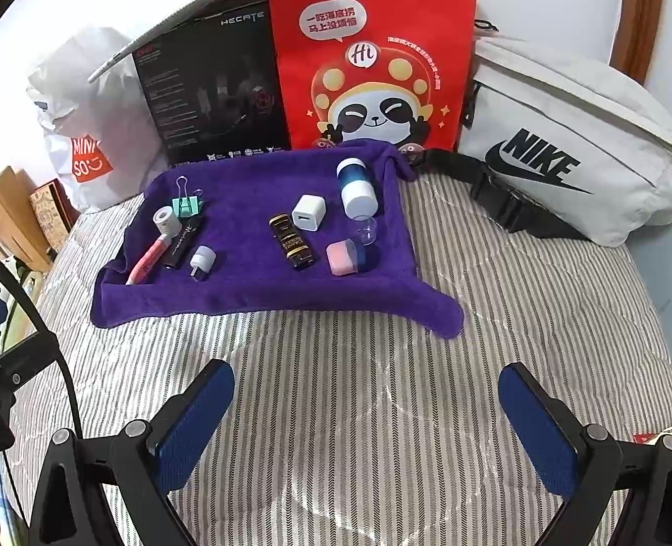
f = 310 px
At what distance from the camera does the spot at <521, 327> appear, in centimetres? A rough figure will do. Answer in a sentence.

The range from the camera to the spot at <521, 327> is 25 centimetres.

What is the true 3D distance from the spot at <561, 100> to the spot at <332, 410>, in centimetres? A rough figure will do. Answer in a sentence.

The direct distance between the spot at <561, 100> and the spot at <332, 410> works out to 39 centimetres.

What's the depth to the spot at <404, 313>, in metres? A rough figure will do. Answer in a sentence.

The distance between the lens and the spot at <404, 313> is 0.26 metres.

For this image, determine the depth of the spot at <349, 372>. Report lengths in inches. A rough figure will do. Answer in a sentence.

The spot at <349, 372> appears at a camera distance of 10 inches.

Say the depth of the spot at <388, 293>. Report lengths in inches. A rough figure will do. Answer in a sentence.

The z-distance from the camera to the spot at <388, 293> is 10 inches.

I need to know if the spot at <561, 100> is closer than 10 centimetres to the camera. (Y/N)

N

